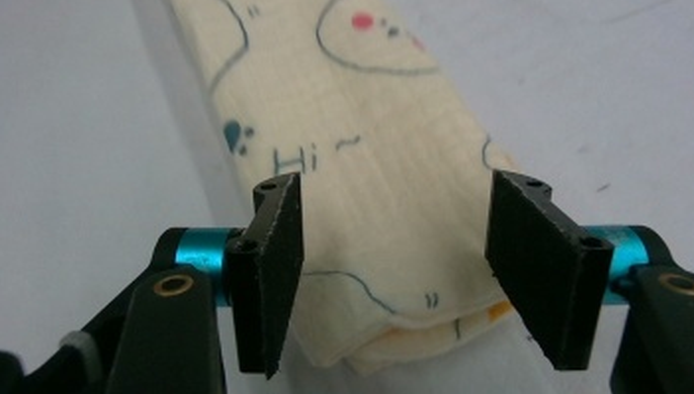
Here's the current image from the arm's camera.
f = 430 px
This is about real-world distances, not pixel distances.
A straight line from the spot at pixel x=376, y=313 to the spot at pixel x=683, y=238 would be 93 millimetres long.
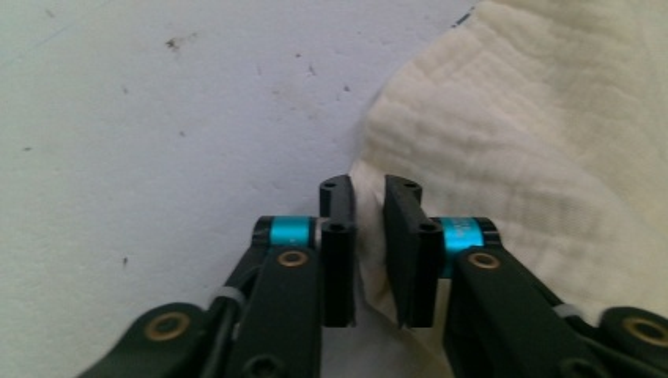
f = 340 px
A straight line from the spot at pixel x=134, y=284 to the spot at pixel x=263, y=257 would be 58 millimetres long.
